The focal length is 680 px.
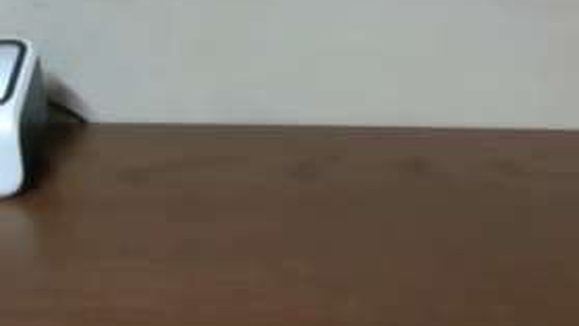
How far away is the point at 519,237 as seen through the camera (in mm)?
448

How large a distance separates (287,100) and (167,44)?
118mm

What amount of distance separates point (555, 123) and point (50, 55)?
18.30 inches

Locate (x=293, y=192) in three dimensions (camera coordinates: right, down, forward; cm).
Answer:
(0.3, 2.2, 50.6)

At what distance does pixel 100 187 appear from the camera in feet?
1.682

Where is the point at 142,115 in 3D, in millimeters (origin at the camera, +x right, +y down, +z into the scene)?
(-137, -43, 628)

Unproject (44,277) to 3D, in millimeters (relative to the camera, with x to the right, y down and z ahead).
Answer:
(-152, 71, 409)

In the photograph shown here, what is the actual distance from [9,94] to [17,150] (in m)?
0.046

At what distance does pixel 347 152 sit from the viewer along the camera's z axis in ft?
1.856

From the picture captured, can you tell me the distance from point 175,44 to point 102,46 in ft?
0.212

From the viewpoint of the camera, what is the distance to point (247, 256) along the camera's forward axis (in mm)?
428

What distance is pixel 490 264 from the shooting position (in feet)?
1.379

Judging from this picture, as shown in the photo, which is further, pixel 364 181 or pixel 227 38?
pixel 227 38

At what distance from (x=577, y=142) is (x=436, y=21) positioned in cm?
16.0

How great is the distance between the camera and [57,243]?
443 millimetres

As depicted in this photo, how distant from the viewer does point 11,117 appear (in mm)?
479

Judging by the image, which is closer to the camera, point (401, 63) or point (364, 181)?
point (364, 181)

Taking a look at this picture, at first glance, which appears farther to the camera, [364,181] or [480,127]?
[480,127]

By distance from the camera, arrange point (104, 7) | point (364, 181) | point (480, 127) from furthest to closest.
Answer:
point (480, 127) > point (104, 7) > point (364, 181)

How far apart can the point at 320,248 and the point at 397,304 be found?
0.072 metres

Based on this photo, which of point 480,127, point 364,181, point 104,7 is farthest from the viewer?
point 480,127

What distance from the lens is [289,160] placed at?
0.554 meters

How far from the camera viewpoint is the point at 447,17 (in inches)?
23.50
